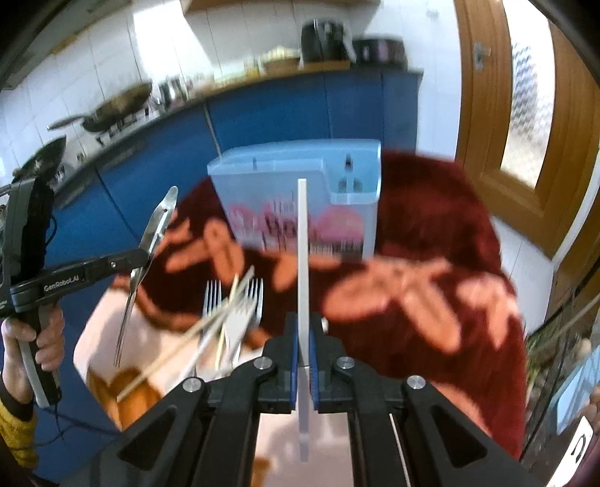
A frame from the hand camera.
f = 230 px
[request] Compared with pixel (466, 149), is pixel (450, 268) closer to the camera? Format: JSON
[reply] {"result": true}
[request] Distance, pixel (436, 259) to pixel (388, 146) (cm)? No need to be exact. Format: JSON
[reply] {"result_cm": 113}
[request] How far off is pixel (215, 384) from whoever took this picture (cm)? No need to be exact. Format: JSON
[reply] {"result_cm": 6}
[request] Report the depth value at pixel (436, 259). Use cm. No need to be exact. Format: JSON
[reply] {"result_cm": 25}
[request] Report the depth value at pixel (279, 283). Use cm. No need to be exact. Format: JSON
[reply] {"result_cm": 25}
